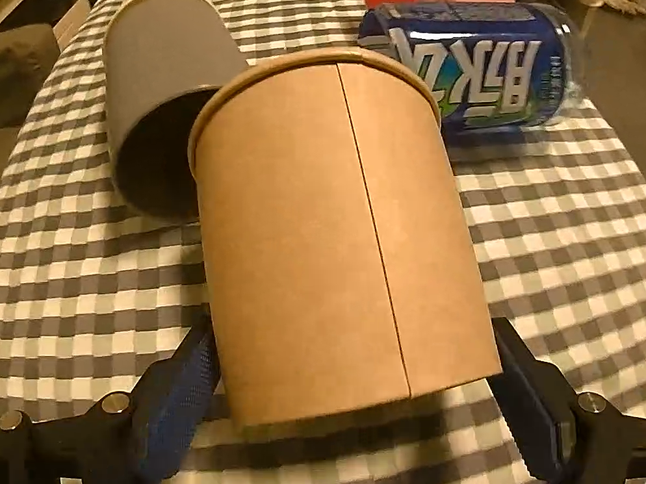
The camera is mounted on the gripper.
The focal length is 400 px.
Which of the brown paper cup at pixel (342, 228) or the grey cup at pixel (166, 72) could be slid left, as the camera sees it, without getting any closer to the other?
the grey cup
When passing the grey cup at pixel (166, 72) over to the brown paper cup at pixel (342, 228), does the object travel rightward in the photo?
yes
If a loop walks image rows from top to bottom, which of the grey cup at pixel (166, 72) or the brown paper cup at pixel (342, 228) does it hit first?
the grey cup
